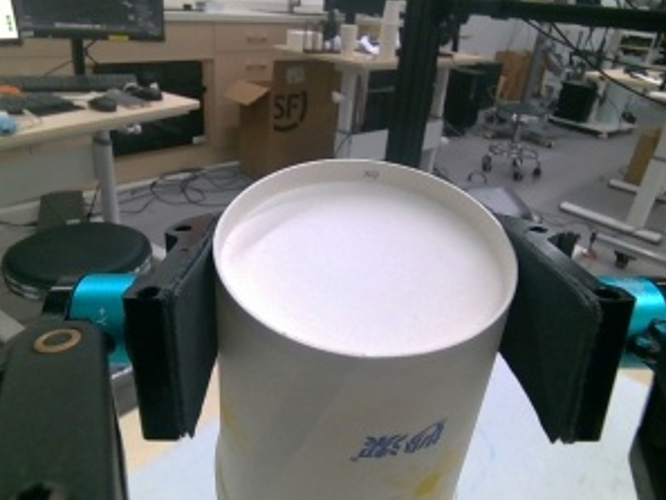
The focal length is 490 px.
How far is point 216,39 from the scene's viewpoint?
253.2 centimetres

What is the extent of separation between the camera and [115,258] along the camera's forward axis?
106.5cm

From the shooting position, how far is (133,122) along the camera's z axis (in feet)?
4.417

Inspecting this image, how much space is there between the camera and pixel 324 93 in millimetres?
2604

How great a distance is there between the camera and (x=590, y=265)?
85.39 inches

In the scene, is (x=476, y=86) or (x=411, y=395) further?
(x=476, y=86)

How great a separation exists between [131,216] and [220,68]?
3.262 feet

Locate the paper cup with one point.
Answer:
(357, 346)

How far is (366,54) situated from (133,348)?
2.306 metres

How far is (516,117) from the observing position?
309.4cm

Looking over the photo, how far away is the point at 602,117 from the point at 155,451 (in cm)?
535.7

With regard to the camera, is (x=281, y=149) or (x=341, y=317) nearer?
(x=341, y=317)

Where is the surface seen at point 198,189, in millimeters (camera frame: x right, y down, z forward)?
(-708, -319, 2518)

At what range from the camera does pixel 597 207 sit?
2836 millimetres

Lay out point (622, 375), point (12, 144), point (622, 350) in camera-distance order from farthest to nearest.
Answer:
point (12, 144), point (622, 375), point (622, 350)

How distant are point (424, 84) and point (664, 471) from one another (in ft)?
4.494

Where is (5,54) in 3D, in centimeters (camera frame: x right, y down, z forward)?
(-124.8, -74.4, 176.7)

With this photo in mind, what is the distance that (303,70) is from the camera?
2.460 metres
